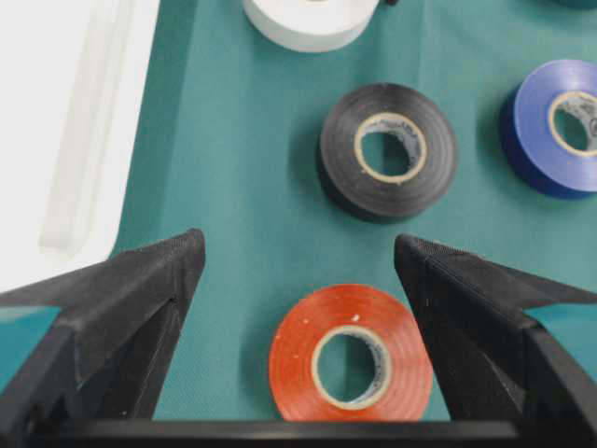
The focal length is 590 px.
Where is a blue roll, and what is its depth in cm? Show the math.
Location: (561, 170)
Opposite edges: (548, 63), (548, 194)
Apparent size = 194 − 63 = 131 px
True size ≈ 7.0 cm
Depth = focal length × true size / apparent size = 590 × 7.0 / 131 = 31.5 cm
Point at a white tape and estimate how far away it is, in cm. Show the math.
Location: (301, 25)
Opposite edges: (256, 26), (366, 26)
Apparent size = 366 − 256 = 110 px
True size ≈ 5.8 cm
Depth = focal length × true size / apparent size = 590 × 5.8 / 110 = 31.1 cm
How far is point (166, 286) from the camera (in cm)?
13.7
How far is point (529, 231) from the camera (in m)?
0.31
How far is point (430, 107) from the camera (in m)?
0.30
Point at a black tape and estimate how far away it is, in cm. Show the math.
Location: (369, 109)
Opposite edges: (320, 150), (456, 150)
Apparent size = 456 − 320 = 136 px
True size ≈ 6.9 cm
Depth = focal length × true size / apparent size = 590 × 6.9 / 136 = 29.9 cm
